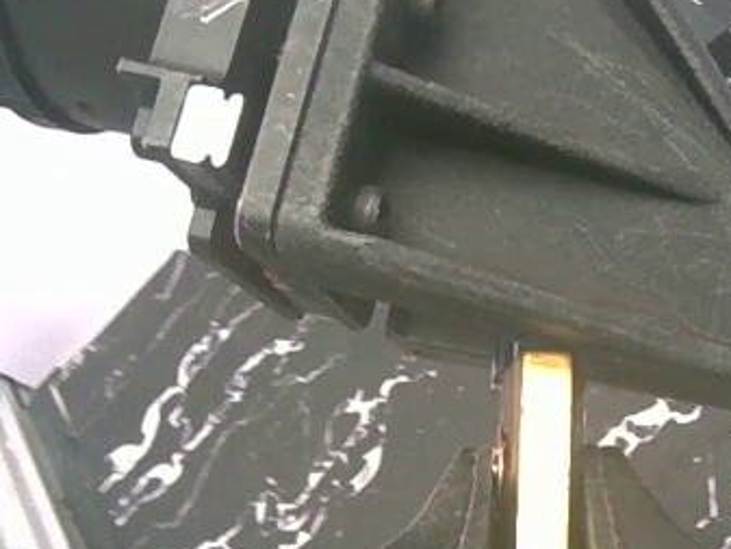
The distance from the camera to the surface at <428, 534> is 10.3 cm.
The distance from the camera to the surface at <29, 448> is 68.3 cm.
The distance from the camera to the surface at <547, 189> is 12.4 cm.
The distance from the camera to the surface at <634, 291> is 12.0 cm.
